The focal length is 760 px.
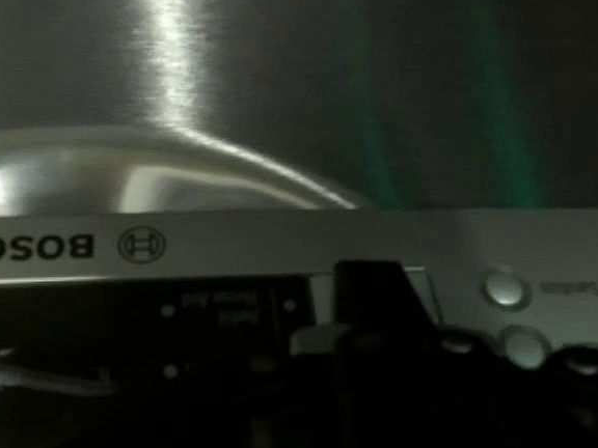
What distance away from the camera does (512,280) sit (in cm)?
19.3

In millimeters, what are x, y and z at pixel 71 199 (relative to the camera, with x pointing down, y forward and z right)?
(-7, 212, -65)

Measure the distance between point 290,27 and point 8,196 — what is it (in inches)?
4.94

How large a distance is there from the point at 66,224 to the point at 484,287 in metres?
0.103

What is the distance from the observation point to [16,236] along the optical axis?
177 mm

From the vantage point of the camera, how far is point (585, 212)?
212 millimetres

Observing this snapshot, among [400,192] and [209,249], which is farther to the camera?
[400,192]

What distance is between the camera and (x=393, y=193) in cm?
23.3

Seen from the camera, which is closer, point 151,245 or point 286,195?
point 151,245

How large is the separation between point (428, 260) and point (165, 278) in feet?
0.214

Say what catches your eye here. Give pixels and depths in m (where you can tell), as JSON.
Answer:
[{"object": "black display", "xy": [25, 344], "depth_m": 0.162}, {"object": "rectangular button", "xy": [322, 298]}]

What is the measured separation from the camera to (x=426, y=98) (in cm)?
26.4

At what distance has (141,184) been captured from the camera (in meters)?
0.220

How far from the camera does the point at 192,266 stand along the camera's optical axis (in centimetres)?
18.1

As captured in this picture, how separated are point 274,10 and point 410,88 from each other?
0.062 meters

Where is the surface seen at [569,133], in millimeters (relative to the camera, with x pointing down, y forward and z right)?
(-30, 262, 88)

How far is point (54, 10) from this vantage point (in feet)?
0.890

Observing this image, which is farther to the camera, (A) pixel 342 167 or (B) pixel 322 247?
(A) pixel 342 167
